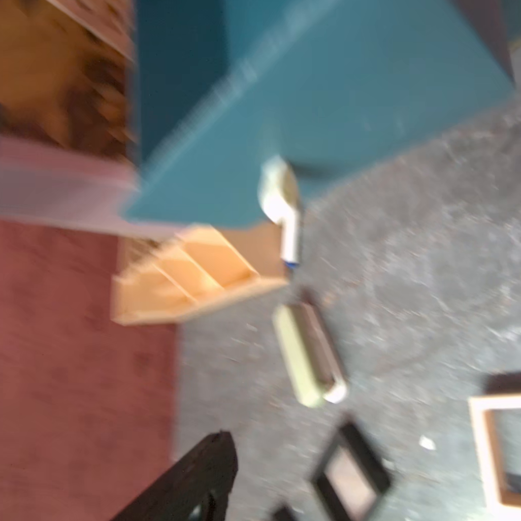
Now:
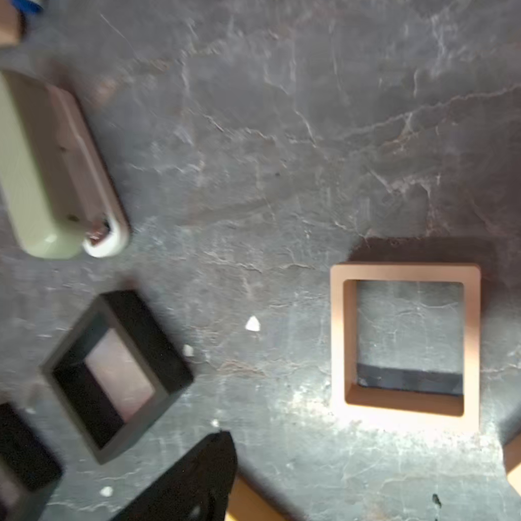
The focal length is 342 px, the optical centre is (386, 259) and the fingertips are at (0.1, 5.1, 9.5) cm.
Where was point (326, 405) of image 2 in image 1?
[485, 507]
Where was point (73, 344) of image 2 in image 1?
[322, 462]
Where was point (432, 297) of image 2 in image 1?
out of view
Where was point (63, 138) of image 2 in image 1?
[310, 331]
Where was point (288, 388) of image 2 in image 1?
[458, 493]
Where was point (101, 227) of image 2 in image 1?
[330, 381]
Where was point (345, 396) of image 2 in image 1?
[498, 499]
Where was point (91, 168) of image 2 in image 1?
[324, 346]
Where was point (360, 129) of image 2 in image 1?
[475, 302]
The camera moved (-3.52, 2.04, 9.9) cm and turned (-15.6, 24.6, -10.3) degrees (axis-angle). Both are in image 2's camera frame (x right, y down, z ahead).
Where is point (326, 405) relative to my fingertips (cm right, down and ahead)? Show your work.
Match in image 1: (485, 507)
Lens distortion: small, but non-square pixels can throw off triangulation
Estimated depth ≈ 18.9 cm
Right of the camera ≈ -3.3 cm
Down from the camera ≈ 7.5 cm
From the fingertips = (right, down, depth) - fingertips = (-3.3, 7.5, 18.9) - (0.1, 5.1, 9.5) = (-3.4, 2.4, 9.4) cm
Is that point where the fingertips would close? no
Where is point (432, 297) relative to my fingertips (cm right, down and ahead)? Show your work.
Match in image 1: out of view, so can't triangulate
Estimated depth ≈ 17.3 cm
Right of the camera = (x - centre x) · depth / focal length = (432 - 386) · 17.3 / 342 = 2.3 cm
Down from the camera = (y - centre y) · depth / focal length = (297 - 259) · 17.3 / 342 = 1.9 cm
From the fingertips = (right, down, depth) - fingertips = (2.3, 1.9, 17.3) - (0.1, 5.1, 9.5) = (2.2, -3.2, 7.8) cm
Is that point where the fingertips would close? no
